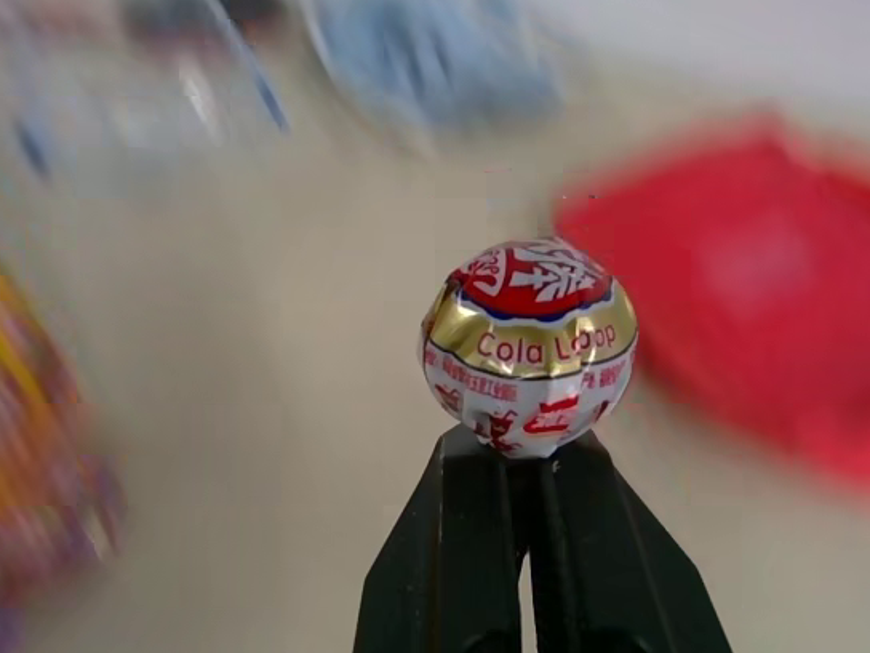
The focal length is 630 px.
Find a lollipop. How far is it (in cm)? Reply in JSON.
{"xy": [530, 348], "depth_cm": 7.0}
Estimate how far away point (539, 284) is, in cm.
7.3
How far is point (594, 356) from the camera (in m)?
0.072
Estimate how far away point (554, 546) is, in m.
0.067
